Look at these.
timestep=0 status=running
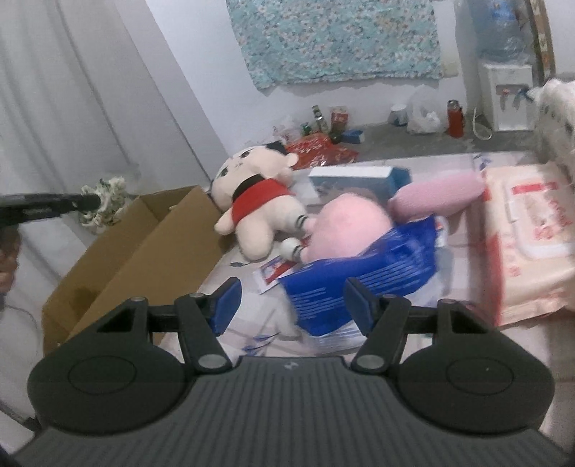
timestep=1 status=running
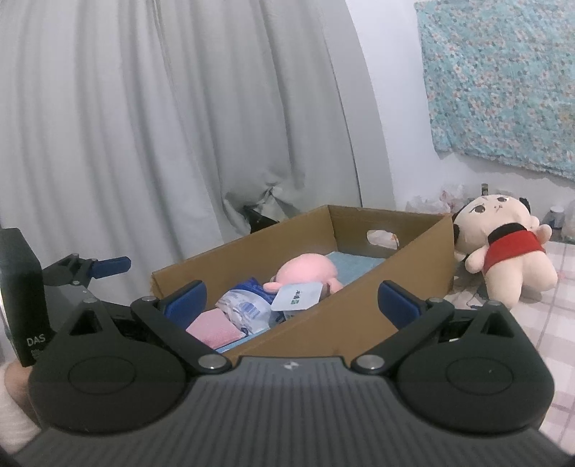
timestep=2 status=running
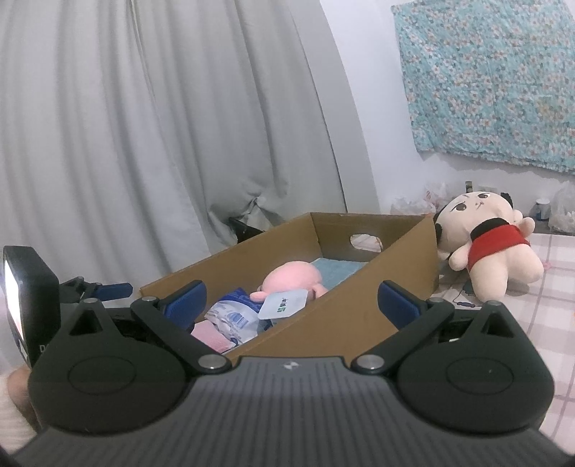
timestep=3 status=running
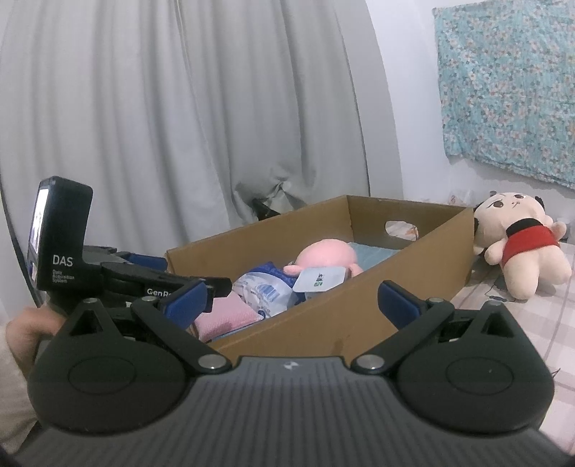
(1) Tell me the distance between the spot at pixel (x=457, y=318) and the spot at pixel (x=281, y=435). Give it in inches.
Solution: Just about 3.2 inches.
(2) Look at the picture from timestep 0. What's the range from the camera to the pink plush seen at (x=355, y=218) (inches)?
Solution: Roughly 10.7 inches.
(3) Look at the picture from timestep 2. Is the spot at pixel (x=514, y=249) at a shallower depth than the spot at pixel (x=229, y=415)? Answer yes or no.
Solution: no
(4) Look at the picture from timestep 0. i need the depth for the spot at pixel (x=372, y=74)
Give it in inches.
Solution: Close to 54.6 inches.
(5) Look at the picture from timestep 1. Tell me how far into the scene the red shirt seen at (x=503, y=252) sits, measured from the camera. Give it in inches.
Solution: 10.8 inches from the camera.
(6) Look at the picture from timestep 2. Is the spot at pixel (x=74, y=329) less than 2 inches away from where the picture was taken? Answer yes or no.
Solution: no
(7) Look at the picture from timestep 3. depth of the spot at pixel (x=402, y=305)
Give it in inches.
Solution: Maybe 4.6 inches.
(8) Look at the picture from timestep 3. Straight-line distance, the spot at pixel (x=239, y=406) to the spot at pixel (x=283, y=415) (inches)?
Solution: It comes to 0.4 inches.
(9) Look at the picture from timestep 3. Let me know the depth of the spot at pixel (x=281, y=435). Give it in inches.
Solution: Depth: 1.5 inches.
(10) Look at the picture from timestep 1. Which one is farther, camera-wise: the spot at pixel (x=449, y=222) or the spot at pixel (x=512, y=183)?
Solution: The more distant is the spot at pixel (x=512, y=183).
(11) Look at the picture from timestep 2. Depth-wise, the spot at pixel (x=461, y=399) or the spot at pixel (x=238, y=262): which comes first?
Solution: I'd say the spot at pixel (x=461, y=399).
